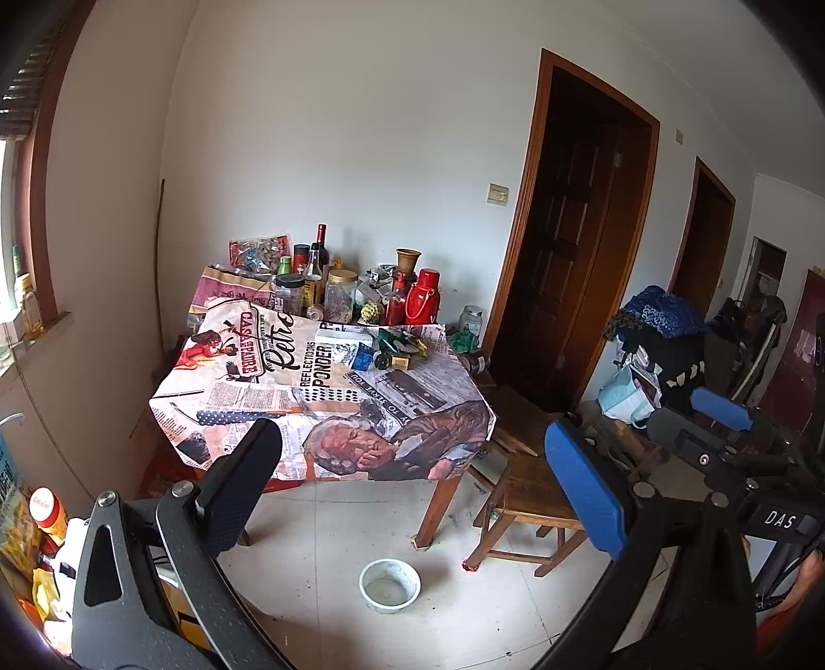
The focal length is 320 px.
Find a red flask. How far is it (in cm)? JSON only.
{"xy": [422, 299], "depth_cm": 97.9}
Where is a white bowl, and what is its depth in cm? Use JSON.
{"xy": [388, 582], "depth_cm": 84.5}
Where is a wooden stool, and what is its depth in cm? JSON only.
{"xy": [528, 494], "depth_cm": 80.5}
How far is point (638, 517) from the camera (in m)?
0.056
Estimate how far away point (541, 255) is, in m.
2.098
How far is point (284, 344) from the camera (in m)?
0.821
